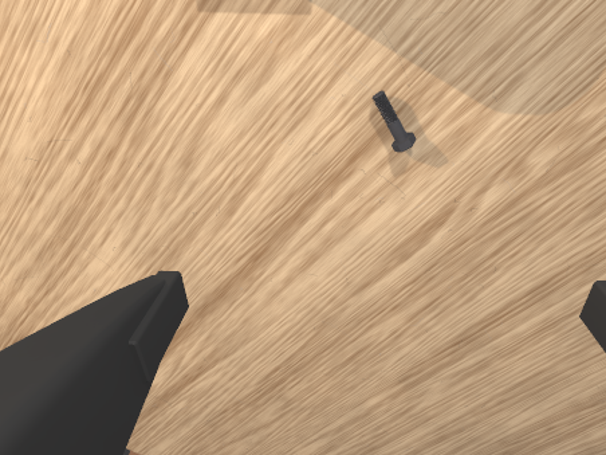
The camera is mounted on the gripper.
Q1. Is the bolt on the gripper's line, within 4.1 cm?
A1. yep

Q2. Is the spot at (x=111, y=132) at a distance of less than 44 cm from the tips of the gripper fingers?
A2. yep

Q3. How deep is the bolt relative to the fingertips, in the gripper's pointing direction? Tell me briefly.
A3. Roughly 15.7 cm.

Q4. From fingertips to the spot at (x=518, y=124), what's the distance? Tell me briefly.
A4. About 19.2 cm from the spot at (x=518, y=124).

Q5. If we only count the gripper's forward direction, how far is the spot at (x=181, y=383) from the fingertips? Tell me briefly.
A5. 17.0 cm more.

